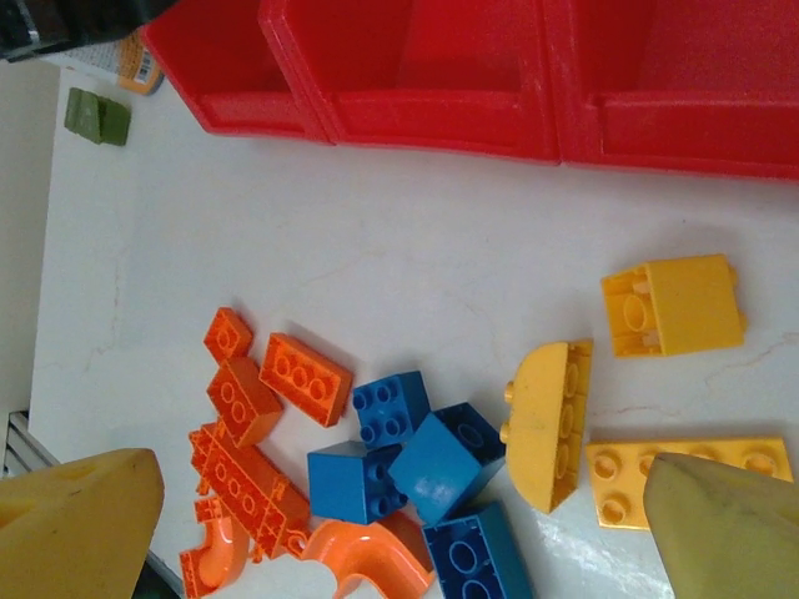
To put the yellow block at 547,392 on the opposite side of the stray blue brick at 392,404 in the camera's view, should it be moved left or right? Left
If you pull the yellow block at 547,392 toward the centre of the photo, on which side of it are you, left or right? Left
